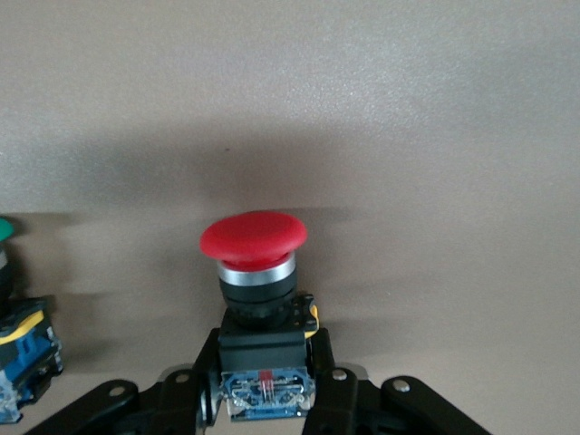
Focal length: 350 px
Would a robot that believes the green-capped button at column 6, row 228 is further left than the red cap at column 255, row 240 in this view be mistaken?
No.
Between the green-capped button at column 6, row 228 and the red cap at column 255, row 240, which would min() with key set to pixel x return, the green-capped button at column 6, row 228 or the red cap at column 255, row 240?
The green-capped button.
